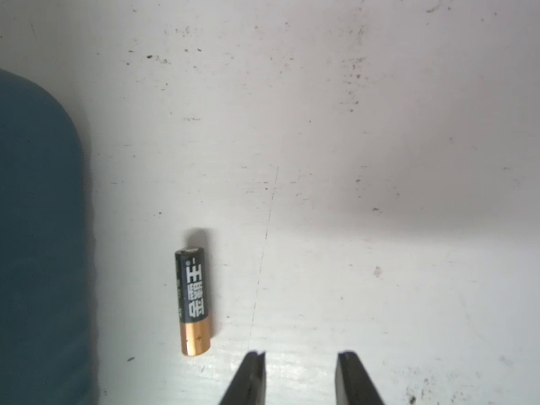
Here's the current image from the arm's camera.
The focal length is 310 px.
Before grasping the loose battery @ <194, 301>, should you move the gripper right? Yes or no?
No.

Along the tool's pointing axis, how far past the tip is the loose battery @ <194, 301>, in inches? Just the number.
2.0

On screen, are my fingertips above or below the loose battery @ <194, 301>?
Below.

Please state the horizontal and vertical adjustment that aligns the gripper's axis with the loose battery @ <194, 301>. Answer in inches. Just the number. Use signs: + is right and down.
[-1.9, 0.9]

